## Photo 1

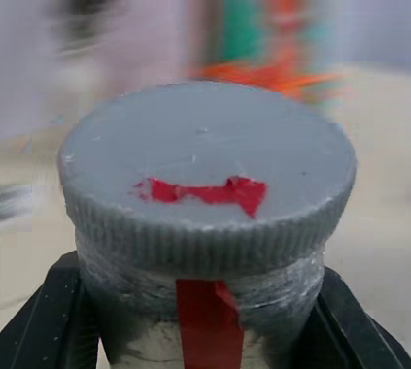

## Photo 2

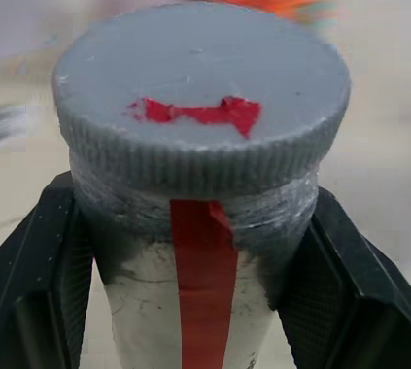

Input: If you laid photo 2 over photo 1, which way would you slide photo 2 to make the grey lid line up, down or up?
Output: down
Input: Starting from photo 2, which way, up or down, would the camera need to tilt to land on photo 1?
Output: up
